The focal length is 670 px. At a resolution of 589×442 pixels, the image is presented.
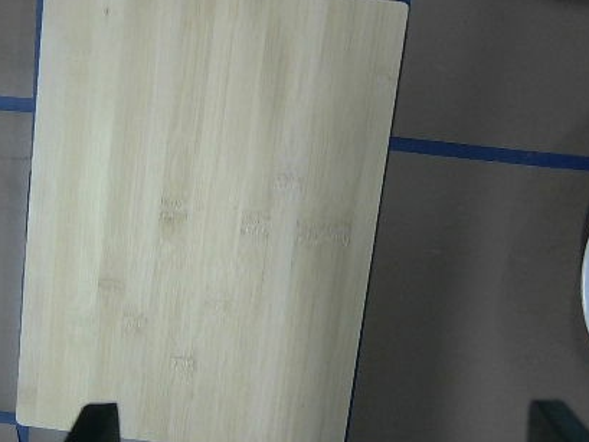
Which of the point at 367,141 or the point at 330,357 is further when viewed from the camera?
the point at 330,357

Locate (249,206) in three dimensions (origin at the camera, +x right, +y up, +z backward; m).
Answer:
(-0.031, 0.010, -0.466)

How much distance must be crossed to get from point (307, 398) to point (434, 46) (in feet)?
0.875

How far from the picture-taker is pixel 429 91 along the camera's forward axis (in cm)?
46.1

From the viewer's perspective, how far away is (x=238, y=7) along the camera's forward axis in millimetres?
439

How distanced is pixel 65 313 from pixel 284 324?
0.518ft

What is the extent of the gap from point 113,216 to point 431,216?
0.738ft

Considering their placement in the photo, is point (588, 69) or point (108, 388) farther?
point (108, 388)

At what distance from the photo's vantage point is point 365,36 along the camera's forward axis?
44.4 cm

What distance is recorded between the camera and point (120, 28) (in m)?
0.439

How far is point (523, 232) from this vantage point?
1.589ft

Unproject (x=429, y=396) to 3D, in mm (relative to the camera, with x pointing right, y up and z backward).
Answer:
(100, -130, -509)

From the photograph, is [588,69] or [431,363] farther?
[431,363]

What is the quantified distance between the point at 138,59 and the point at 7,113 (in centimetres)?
10.2

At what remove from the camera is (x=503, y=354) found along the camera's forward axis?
504mm

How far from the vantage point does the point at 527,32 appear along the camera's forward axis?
1.484 feet

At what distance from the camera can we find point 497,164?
0.473 meters

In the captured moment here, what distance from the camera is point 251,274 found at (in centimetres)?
47.7

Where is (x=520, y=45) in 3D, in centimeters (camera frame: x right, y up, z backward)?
(15.4, 12.0, -45.4)

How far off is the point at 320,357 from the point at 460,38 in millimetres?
246

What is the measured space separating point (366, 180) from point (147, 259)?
0.164m
